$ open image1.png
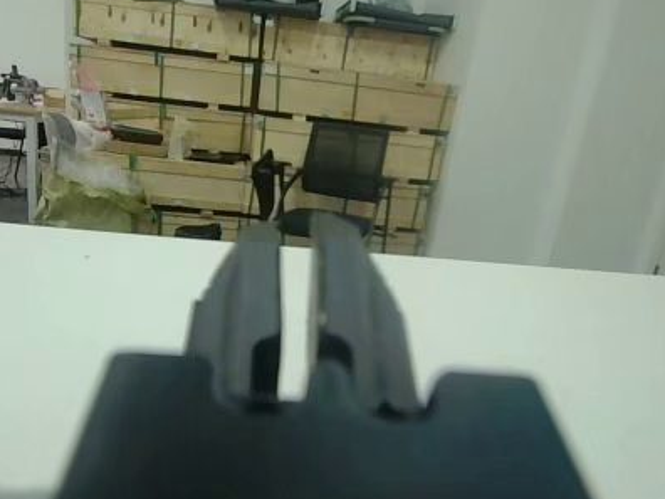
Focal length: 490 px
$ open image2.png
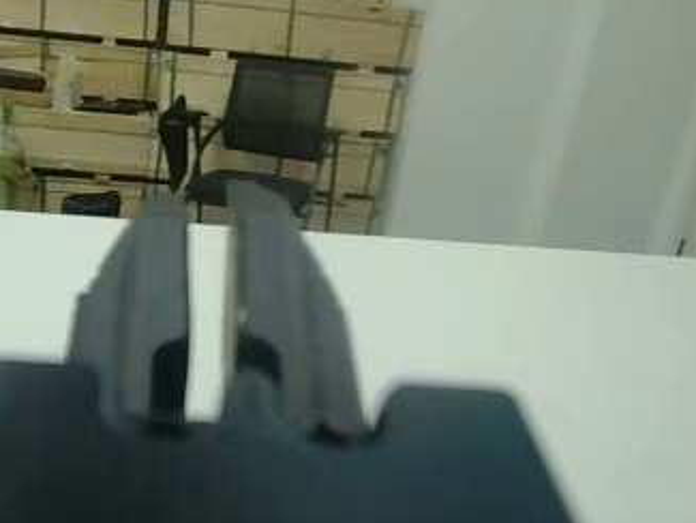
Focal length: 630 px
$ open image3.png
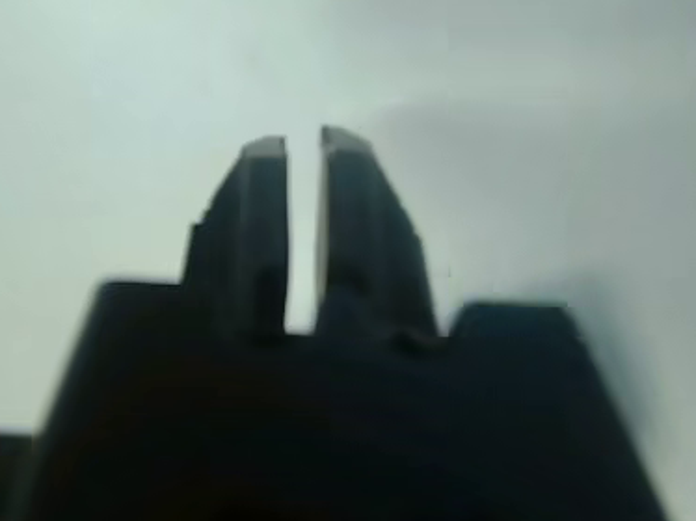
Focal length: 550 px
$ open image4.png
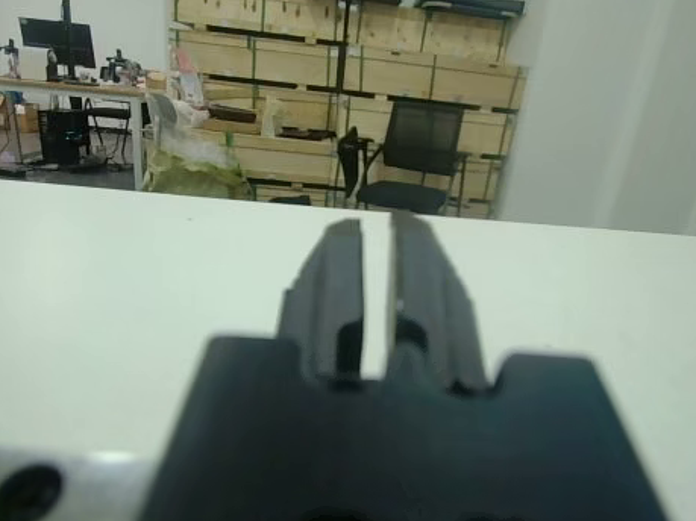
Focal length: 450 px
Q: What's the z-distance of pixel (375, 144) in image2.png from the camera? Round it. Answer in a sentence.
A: Pixel (375, 144) in image2.png sits about 2.9m away.
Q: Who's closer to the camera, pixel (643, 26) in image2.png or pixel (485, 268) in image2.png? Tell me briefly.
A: Pixel (485, 268) in image2.png, by the look of it.
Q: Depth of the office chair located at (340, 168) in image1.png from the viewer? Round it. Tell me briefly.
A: Roughly 2.6m from the viewpoint.
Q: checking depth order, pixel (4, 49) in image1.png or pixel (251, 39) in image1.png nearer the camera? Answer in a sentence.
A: I'd say pixel (251, 39) in image1.png.
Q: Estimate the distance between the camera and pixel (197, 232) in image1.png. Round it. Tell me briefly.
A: 2.5m, roughly.
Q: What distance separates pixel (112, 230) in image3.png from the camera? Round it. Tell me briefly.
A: Approximately 0.2m.
